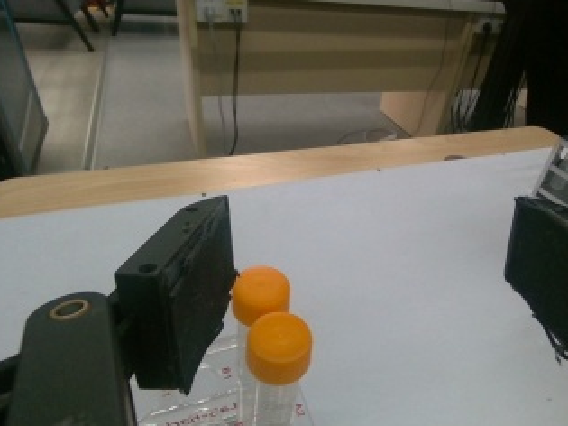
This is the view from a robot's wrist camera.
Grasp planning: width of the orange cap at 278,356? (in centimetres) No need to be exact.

Best guess: 2 cm.

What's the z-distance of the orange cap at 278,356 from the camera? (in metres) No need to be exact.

Close to 0.12 m.

